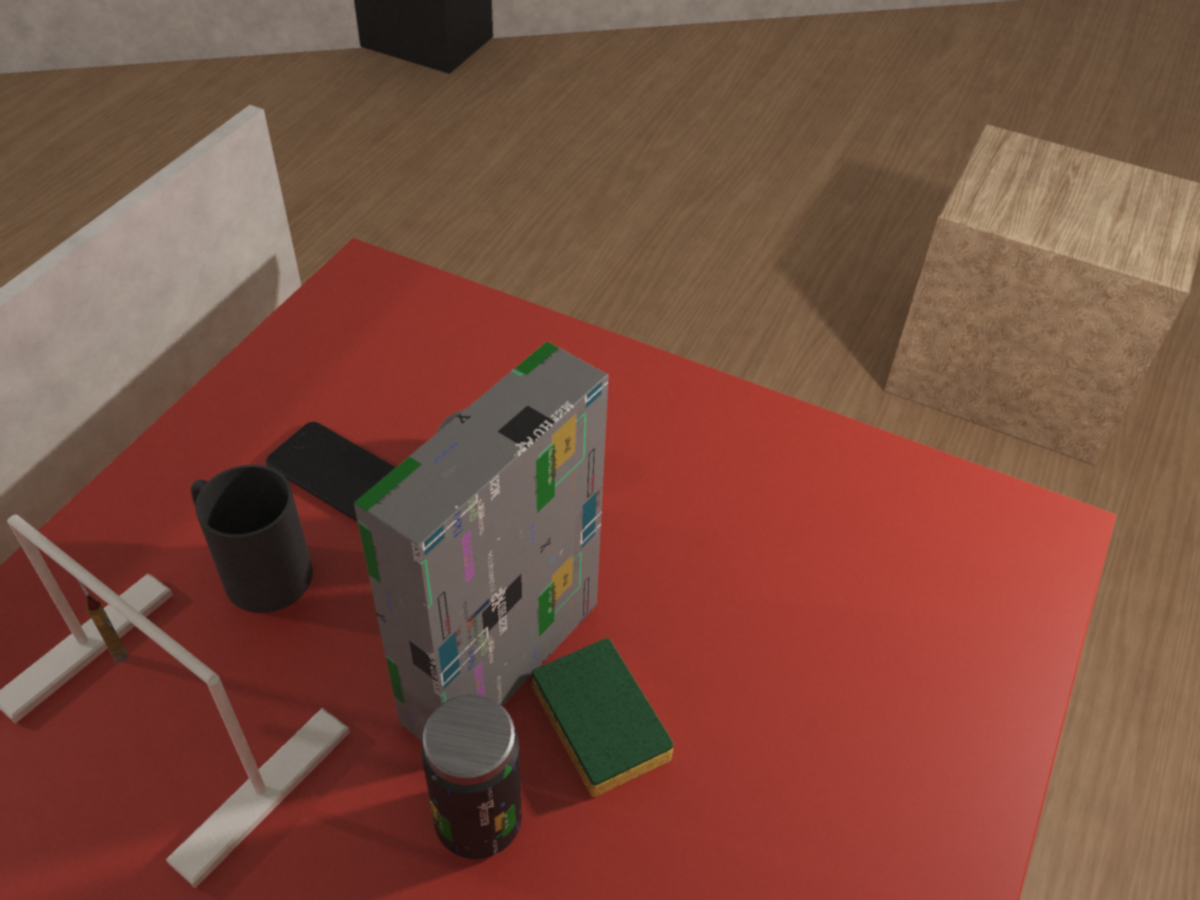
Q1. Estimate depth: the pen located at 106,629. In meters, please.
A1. 0.866 metres

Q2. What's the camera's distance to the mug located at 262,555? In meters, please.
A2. 0.944 metres

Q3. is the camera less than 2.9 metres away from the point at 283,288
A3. yes

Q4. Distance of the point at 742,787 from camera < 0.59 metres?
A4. no

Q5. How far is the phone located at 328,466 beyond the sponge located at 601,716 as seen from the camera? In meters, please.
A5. 0.193 metres

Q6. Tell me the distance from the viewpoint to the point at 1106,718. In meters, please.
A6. 1.822 metres

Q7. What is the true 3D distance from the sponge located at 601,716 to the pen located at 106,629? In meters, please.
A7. 0.391 metres

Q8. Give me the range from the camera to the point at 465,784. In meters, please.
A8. 0.766 metres

